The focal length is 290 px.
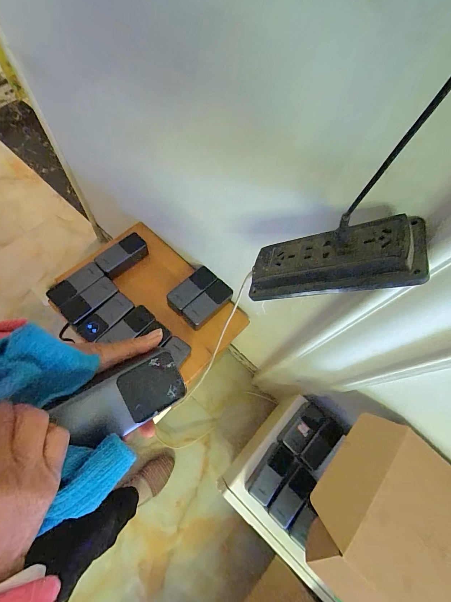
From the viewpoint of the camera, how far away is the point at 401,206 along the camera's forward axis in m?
0.29

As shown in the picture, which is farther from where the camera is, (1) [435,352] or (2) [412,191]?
(1) [435,352]

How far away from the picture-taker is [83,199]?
1103mm

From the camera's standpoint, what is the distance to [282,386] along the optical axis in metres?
0.89

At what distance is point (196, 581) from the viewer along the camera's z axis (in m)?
0.86

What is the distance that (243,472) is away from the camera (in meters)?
0.72

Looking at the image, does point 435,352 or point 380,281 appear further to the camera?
point 435,352

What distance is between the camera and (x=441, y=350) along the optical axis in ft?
1.20

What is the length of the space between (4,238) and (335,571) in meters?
1.62

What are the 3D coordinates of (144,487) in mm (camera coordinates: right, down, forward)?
(-259, 598, 912)

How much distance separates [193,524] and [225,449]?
246mm

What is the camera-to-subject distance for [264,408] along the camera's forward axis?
104.8 centimetres

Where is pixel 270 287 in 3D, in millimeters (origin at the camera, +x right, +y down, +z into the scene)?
(55, -16, 346)

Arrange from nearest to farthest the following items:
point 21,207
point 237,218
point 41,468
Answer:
point 41,468, point 237,218, point 21,207

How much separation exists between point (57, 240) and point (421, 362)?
1.44 m

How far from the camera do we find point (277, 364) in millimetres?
788

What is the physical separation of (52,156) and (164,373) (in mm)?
1626

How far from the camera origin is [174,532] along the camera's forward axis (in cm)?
92.0

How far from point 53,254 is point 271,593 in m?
1.41

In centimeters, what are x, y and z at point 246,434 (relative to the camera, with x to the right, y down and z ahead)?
(7.6, 47.4, 101.7)

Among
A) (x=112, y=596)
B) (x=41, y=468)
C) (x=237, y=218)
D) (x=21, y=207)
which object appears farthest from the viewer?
(x=21, y=207)

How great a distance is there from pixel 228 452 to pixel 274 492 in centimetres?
34.7

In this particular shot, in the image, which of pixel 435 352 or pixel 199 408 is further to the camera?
pixel 199 408
